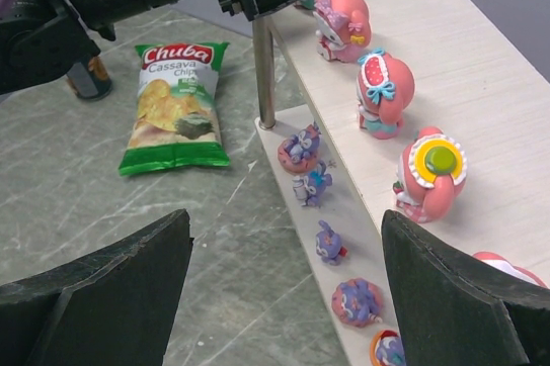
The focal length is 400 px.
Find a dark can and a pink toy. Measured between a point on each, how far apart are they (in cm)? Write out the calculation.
Dark can: pixel (87, 77), depth ~ 72.1 cm
Pink toy: pixel (385, 79), depth ~ 25.8 cm
Gap in the image plane ~ 45.6 cm
Depth gap = 72.1 - 25.8 = 46.3 cm
Straight-line distance = sqrt(gap in the image plane**2 + depth gap**2) = sqrt(45.6**2 + 46.3**2) = 65.0 cm
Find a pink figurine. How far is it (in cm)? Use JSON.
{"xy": [339, 8], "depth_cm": 29.7}
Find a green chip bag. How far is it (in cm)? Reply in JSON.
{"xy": [175, 132], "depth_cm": 64.8}
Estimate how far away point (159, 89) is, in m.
0.675
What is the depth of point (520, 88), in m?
0.332
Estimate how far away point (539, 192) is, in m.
0.278
